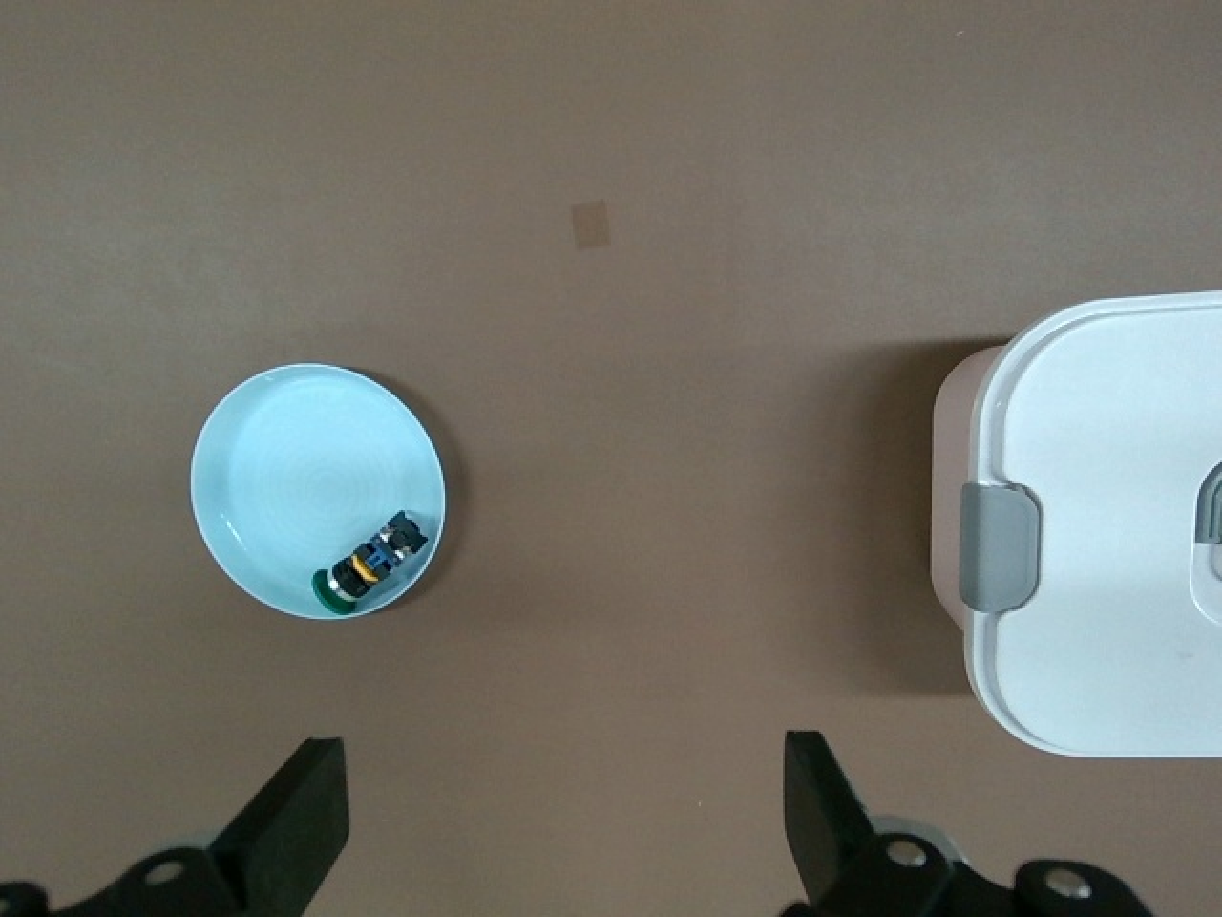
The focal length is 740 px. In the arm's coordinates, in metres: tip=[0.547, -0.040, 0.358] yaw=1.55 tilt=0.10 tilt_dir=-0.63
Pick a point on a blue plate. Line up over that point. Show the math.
Blue plate: at (312, 453)
Where the gripper would land: (633, 465)
Error right in the picture ≈ -0.234 m
Error up in the picture ≈ 0.011 m
Picture right, in the arm's axes = (cos(yaw), sin(yaw)) = (cos(1.55), sin(1.55)) = (0.021, 1.000)
Picture up, in the arm's axes = (-sin(yaw), cos(yaw)) = (-1.000, 0.021)
Move = error right × picture right + error up × picture up = -0.234 × (0.021, 1.000) + 0.011 × (-1.000, 0.021) = (-0.016, -0.234) m
New position = tip + move = (0.547, -0.040) + (-0.016, -0.234) = (0.531, -0.274) m
Distance to move = √((-0.016)² + (-0.234)²) = 0.235 m
Lined up to begin with (within 0.02 m)? 0.235 ≥ 0.02, so no
